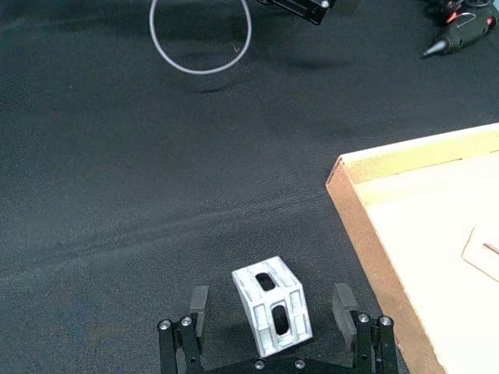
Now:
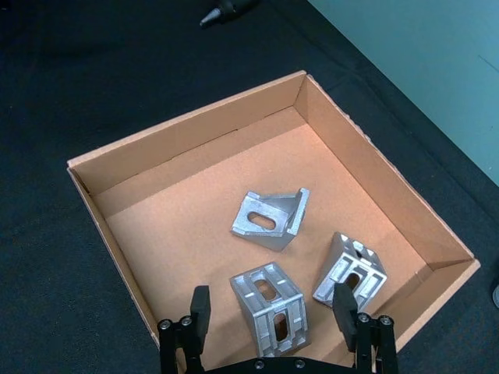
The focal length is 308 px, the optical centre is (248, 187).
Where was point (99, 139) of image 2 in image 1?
[335, 142]
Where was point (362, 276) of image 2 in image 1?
out of view
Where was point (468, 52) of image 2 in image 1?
out of view
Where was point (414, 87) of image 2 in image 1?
out of view
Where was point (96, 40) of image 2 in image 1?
[329, 56]
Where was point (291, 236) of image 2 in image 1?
out of view
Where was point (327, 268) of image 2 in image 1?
out of view
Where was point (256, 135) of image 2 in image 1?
[480, 168]
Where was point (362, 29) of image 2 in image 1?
out of view
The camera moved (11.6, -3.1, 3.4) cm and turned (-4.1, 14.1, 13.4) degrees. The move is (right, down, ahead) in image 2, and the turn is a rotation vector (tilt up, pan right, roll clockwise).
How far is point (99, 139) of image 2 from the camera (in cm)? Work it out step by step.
In image 1: (335, 142)
Lens distortion: small
Without the rotation = (335, 142) rotated by (4.1, -14.1, -13.4) degrees = (243, 111)
Disparity in x = 243 - 99 = 144 px
Pixels from centre = 243 - 248 = -5 px
Depth = (focal length × move right - pixels from centre × move ahead) / disparity = (308 × 11.6 - (-5) × 3.4) / 144 = (3572.8 - (-17)) / 144 = 3589.8 / 144 = 24.9 cm
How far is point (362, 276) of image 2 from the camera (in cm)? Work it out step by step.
In image 1: out of view, so can't triangulate
Depth by eye ≈ 20.3 cm
